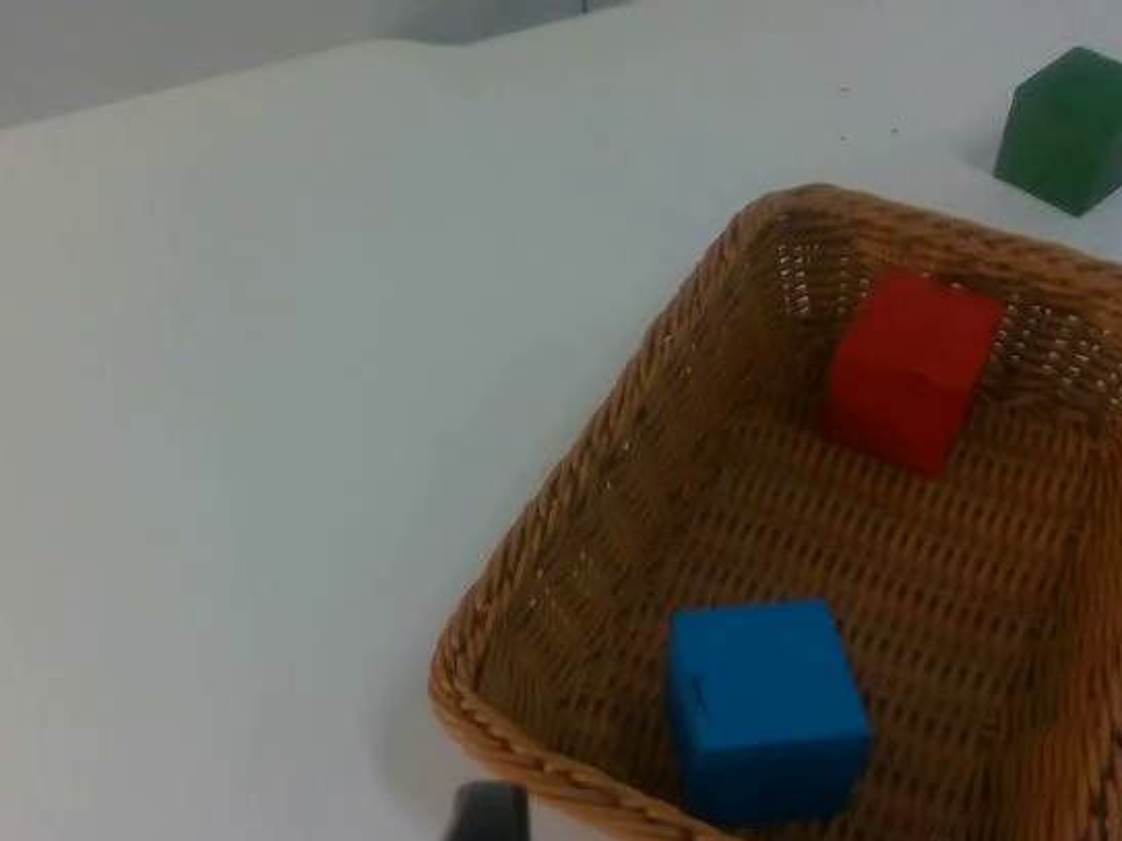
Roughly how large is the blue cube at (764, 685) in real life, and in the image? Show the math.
Physical size: about 6.8 cm
Edges: (756, 607), (779, 820)
Size in the image = sqrt((779 - 756)^2 + (820 - 607)^2) = 214 px
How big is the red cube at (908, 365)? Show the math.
Physical size: about 6.8 cm
Edges: (877, 455), (937, 284)
Size in the image = sqrt((937 - 877)^2 + (455 - 284)^2) = 181 px
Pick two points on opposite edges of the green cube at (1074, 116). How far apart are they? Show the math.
Physical size: about 7.0 cm
Edges: (1050, 200), (1093, 51)
Size in the image = sqrt((1093 - 1050)^2 + (200 - 51)^2) = 155 px
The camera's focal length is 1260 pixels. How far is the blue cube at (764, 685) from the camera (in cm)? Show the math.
Depth = focal length * physical size / size in the image = 1260 * 6.8 / 214 = 40.0 cm
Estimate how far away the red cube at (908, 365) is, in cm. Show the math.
Depth = focal length * physical size / size in the image = 1260 * 6.8 / 181 = 47.3 cm
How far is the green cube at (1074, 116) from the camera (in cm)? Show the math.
Depth = focal length * physical size / size in the image = 1260 * 7.0 / 155 = 56.9 cm
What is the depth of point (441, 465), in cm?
53.0
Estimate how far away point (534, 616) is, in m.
0.427
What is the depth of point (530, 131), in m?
0.679
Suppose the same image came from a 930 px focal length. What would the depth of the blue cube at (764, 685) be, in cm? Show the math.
Depth = focal length * physical size / size in the image = 930 * 6.8 / 214 = 29.6 cm
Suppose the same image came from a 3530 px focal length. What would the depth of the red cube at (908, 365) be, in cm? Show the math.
Depth = focal length * physical size / size in the image = 3530 * 6.8 / 181 = 132.6 cm
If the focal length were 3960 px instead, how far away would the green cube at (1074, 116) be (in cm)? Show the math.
Depth = focal length * physical size / size in the image = 3960 * 7.0 / 155 = 178.8 cm
